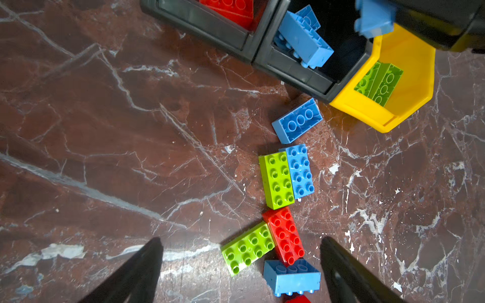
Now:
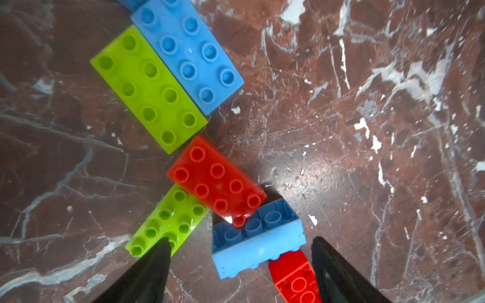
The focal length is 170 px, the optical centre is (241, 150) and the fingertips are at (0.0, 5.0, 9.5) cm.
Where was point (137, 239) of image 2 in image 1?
[232, 250]
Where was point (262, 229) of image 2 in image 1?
[297, 271]
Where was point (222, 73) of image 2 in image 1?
[309, 186]
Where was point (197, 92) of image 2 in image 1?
[297, 188]
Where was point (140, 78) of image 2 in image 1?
[280, 172]
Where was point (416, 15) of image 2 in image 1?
[376, 193]
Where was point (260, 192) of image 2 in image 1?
[303, 249]
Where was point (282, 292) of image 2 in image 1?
out of view
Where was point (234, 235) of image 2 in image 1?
[283, 269]
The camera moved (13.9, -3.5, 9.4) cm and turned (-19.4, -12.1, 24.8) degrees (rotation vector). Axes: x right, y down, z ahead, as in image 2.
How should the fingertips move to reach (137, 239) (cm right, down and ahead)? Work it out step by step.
In image 1: (232, 250)
Lens distortion: small
Corrected for the turn = (232, 250) rotated by (19.4, 12.1, -24.8) degrees = (294, 174)
Parallax in x = 294 − 137 = 157 px
Pixels from centre = 294 − 241 = 53 px
Depth = (focal length × move right − pixels from centre × move ahead) / parallax = (170 × 13.9 − 53 × 9.4) / 157 = (2363 − 498.2) / 157 = 1864.8 / 157 = 11.9 cm
Right of the camera ≈ -7.3 cm
Down from the camera ≈ 5.8 cm
From the fingertips = (right, down, depth) − fingertips = (-7.3, 5.8, 11.9) − (0.0, 5.0, 9.5) = (-7.3, 0.8, 2.4) cm
Would the fingertips close on that exact spot? no
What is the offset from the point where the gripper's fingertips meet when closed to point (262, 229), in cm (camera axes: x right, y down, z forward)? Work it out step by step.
In image 1: (297, 271)
Lens distortion: small
Corrected for the turn = (297, 271) rotated by (19.4, 12.1, -24.8) degrees = (362, 170)
Parallax in x = 362 − 262 = 100 px
Pixels from centre = 362 − 241 = 121 px
Depth = (focal length × move right − pixels from centre × move ahead) / parallax = (170 × 13.9 − 121 × 9.4) / 100 = (2363 − 1137.4) / 100 = 1225.6 / 100 = 12.3 cm
Right of the camera ≈ 1.5 cm
Down from the camera ≈ 5.3 cm
From the fingertips = (right, down, depth) − fingertips = (1.5, 5.3, 12.3) − (0.0, 5.0, 9.5) = (1.5, 0.3, 2.8) cm
Would the fingertips close on that exact spot? no
